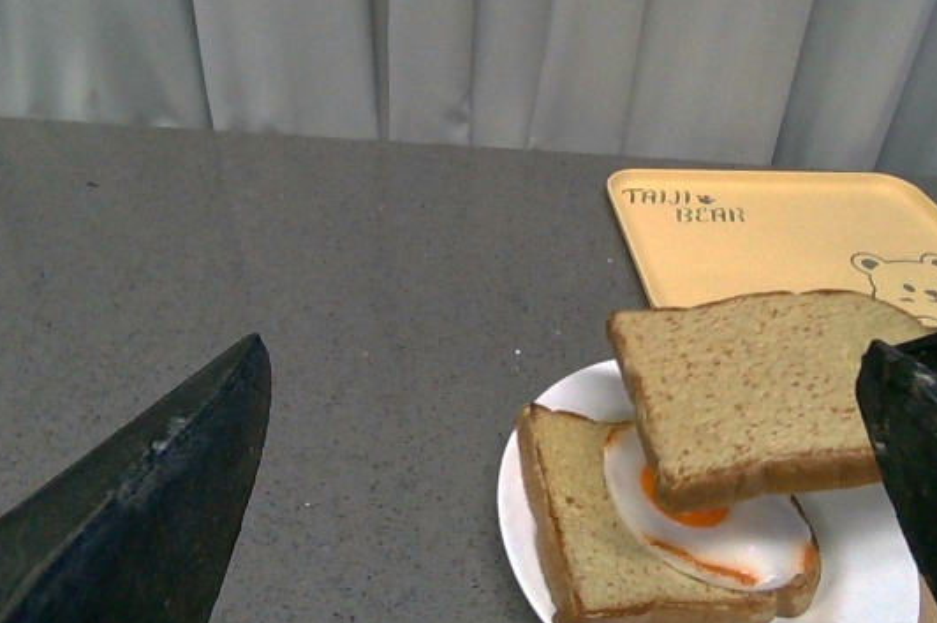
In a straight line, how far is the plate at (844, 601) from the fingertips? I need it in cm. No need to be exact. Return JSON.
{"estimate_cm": 30}
